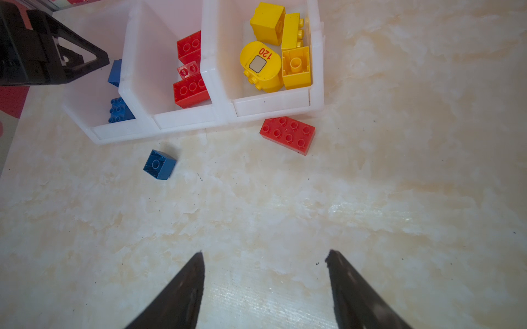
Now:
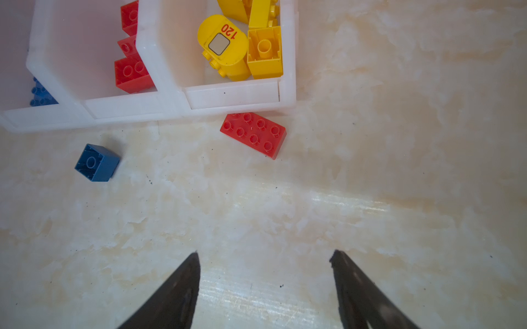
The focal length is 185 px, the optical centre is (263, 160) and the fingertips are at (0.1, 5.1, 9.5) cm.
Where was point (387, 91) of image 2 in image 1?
[403, 92]
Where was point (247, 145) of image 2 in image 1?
[282, 144]
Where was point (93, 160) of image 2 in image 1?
[157, 162]
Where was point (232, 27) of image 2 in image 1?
[268, 50]
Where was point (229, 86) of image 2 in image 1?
[269, 96]
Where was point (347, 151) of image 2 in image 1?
[370, 145]
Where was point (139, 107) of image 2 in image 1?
[196, 117]
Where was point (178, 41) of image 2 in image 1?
[228, 64]
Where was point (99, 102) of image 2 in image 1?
[165, 116]
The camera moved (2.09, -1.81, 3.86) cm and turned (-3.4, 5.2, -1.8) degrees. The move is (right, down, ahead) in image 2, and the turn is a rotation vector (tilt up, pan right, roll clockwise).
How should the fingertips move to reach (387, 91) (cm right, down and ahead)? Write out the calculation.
Same point in image 1: (403, 92)
Lens distortion: small
Corrected for the turn = (403, 92) rotated by (3.4, -5.2, 1.8) degrees = (383, 88)
Parallax in x = 383 − 387 = -4 px, too small to triangulate
Depth ≈ 19.0 cm
Right of the camera ≈ 12.7 cm
Down from the camera ≈ -6.6 cm
Offset = (right, down, depth) − fingertips = (12.7, -6.6, 19.0) − (0.1, 5.1, 9.5) = (12.6, -11.7, 9.5) cm
Between the fingers? no
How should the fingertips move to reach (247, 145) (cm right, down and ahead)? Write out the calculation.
Same point in image 1: (282, 144)
Lens distortion: small
Corrected for the turn = (282, 144) rotated by (3.4, -5.2, 1.8) degrees = (266, 133)
Parallax in x = 266 − 247 = 19 px
Pixels from centre = 266 − 263 = 3 px
Depth = (focal length × move right − pixels from centre × move ahead) ÷ parallax = (185 × 2.09 − 3 × 3.86) ÷ 19 = (386.65 − 11.58) ÷ 19 = 375.07 ÷ 19 = 19.7 cm
Right of the camera = (x − centre x) × depth ÷ focal length = (247 − 263) × 19.7 ÷ 185 = -1.7 cm
Down from the camera = (y − centre y) × depth ÷ focal length = (145 − 160) × 19.7 ÷ 185 = -1.6 cm
Offset = (right, down, depth) − fingertips = (-1.7, -1.6, 19.7) − (0.1, 5.1, 9.5) = (-1.8, -6.7, 10.2) cm
Between the fingers? no
